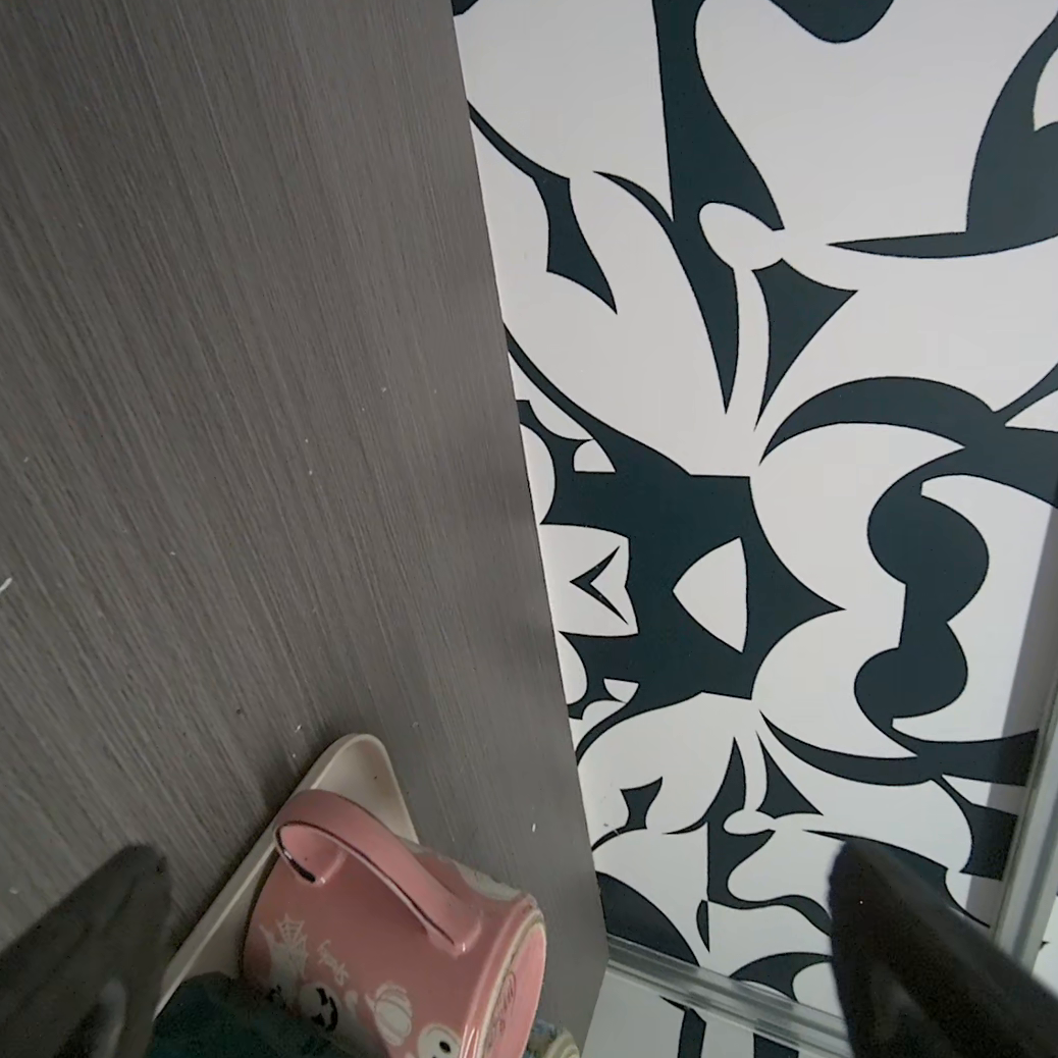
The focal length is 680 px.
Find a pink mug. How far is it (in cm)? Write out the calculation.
Location: (393, 943)
Edges: (262, 891), (528, 1033)
Size in pixels = √((528 − 262)² + (1033 − 891)²) = 302 px
Physical size ≈ 13.9 cm
Distance from the camera = focal length × physical size / size in pixels = 680 × 13.9 / 302 = 31.3 cm
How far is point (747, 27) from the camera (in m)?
0.403
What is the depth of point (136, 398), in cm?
25.6
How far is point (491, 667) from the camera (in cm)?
54.1
